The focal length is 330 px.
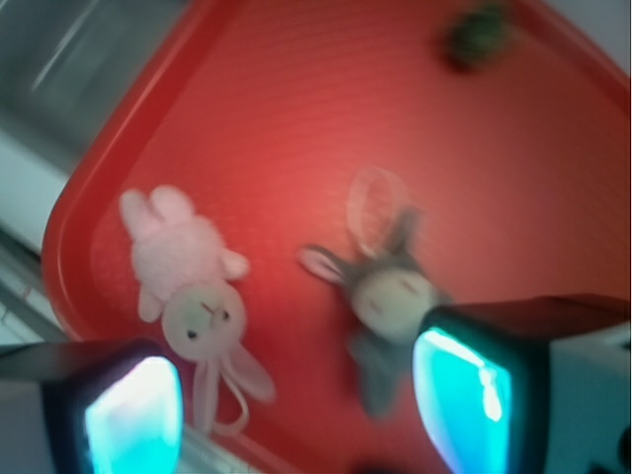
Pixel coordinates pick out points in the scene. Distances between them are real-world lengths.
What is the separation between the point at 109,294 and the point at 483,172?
20.0 centimetres

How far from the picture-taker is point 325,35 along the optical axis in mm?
170

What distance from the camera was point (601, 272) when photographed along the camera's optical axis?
0.16 metres

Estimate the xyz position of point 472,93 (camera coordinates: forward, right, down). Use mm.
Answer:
(168, 92, -79)

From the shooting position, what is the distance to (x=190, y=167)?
16.4 centimetres

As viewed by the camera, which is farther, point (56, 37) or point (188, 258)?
point (56, 37)

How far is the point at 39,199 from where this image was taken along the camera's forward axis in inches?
6.53

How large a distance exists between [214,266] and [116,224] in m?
0.07

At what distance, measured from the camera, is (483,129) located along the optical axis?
6.56 inches

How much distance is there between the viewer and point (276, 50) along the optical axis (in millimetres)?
169

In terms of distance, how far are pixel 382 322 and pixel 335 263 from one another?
1.47 inches

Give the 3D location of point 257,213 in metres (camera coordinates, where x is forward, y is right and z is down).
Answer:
(0.163, -0.021, -0.014)

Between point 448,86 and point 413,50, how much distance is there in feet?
0.09

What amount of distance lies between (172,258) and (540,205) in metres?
0.18

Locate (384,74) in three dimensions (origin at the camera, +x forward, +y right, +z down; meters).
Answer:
(0.168, 0.045, -0.088)

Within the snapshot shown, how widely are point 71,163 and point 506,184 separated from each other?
0.23m

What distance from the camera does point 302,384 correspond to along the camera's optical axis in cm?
15.7

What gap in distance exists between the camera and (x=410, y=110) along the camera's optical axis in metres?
0.17

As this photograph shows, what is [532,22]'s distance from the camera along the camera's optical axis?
16.7 centimetres
